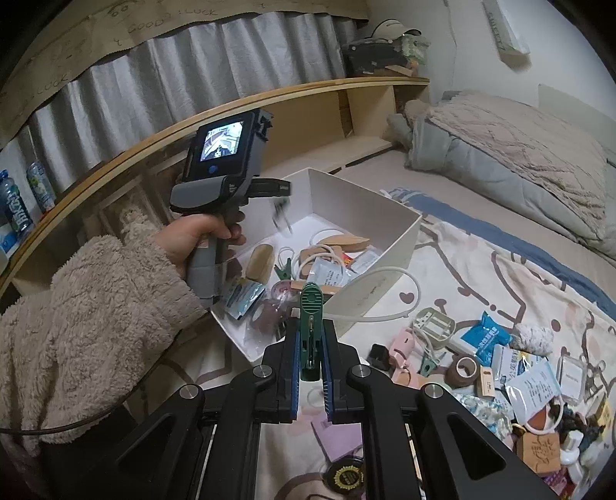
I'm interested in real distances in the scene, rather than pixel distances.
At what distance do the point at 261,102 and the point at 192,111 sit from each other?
337 millimetres

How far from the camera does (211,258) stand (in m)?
0.225

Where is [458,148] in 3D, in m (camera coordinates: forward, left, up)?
(0.551, -0.447, 0.350)

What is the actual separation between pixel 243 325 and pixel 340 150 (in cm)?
76.8

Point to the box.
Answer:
(389, 246)

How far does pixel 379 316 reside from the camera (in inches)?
13.63

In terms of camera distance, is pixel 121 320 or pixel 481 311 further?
pixel 481 311

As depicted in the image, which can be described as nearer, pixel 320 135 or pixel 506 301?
pixel 506 301

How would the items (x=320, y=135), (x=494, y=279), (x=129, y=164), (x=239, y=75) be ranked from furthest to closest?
1. (x=320, y=135)
2. (x=239, y=75)
3. (x=129, y=164)
4. (x=494, y=279)

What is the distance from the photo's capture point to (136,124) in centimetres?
51.8

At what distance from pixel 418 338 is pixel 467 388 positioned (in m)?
0.103

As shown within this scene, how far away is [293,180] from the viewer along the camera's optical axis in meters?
0.460

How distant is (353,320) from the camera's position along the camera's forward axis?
324mm

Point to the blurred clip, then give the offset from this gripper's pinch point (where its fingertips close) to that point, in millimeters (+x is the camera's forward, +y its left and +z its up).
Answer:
[280,216], offset (358, 63, 138)

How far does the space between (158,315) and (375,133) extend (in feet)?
3.424

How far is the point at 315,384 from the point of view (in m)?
0.283

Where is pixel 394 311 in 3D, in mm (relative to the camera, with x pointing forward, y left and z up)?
(350, -132, -73)

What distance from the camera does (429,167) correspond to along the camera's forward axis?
653 millimetres

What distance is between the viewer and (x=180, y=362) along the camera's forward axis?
12.09 inches
